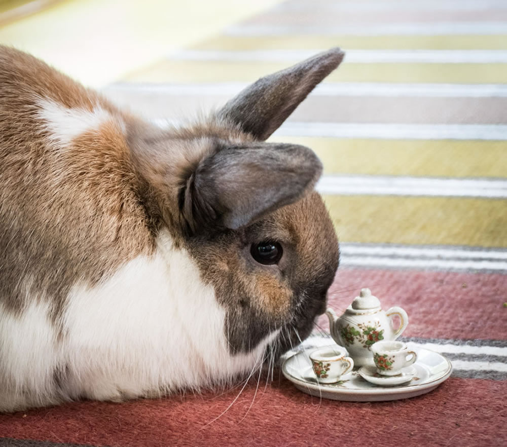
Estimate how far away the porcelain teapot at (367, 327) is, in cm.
71.4
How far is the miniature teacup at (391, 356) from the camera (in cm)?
69.5
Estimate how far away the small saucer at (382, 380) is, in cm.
69.6
